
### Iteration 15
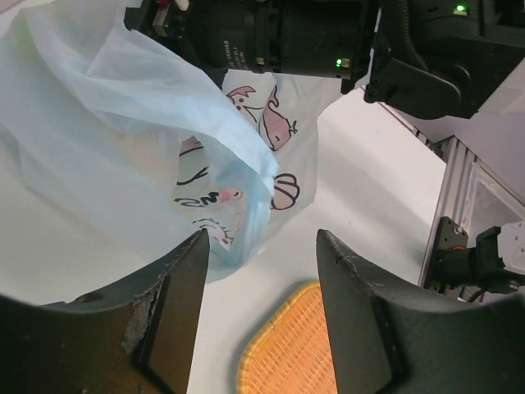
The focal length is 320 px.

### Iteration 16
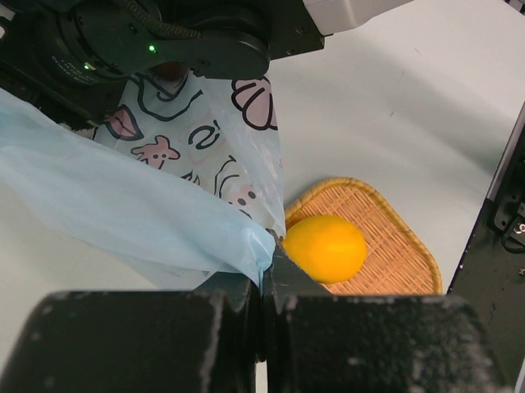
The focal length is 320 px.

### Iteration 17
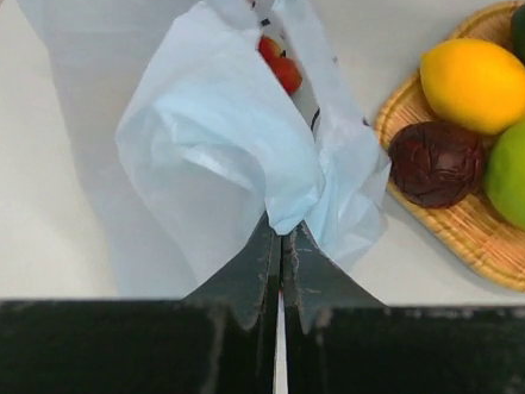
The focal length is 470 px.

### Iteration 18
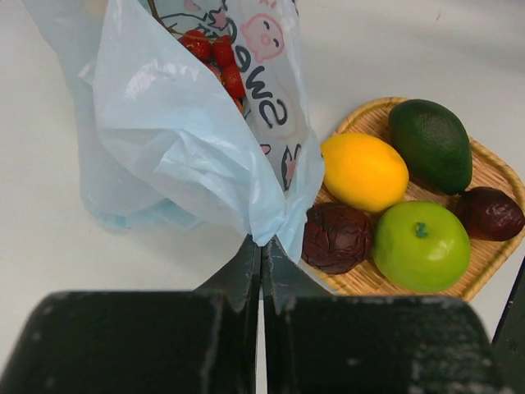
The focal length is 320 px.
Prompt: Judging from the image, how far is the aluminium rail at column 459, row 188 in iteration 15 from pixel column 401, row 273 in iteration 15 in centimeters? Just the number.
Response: 26.5

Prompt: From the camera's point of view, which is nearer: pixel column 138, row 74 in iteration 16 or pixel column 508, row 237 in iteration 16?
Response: pixel column 138, row 74 in iteration 16

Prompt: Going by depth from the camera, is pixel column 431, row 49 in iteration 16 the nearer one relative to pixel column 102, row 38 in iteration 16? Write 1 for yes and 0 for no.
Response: 0

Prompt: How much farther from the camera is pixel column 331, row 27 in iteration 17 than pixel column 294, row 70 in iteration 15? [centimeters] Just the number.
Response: 20.3

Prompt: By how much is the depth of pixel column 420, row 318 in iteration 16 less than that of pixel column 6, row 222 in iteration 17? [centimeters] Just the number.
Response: 47.2

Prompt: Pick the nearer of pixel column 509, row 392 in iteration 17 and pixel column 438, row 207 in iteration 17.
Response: pixel column 509, row 392 in iteration 17

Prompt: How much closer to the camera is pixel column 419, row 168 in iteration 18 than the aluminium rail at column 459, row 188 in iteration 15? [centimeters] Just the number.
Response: 37.7

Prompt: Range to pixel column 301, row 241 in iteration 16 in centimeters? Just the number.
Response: 29.4

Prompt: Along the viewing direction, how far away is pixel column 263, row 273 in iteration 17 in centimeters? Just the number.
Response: 9.6

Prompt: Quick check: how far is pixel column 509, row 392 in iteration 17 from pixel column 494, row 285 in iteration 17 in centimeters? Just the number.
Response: 37.1

